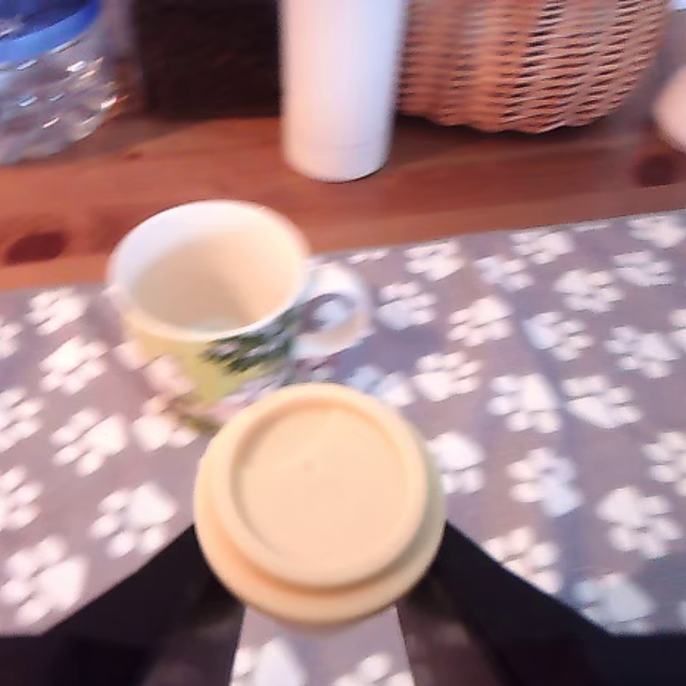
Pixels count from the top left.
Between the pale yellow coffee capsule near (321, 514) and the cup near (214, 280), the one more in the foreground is the pale yellow coffee capsule.
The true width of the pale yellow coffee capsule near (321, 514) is 31 millimetres.
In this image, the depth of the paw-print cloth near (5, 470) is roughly 304 millimetres.
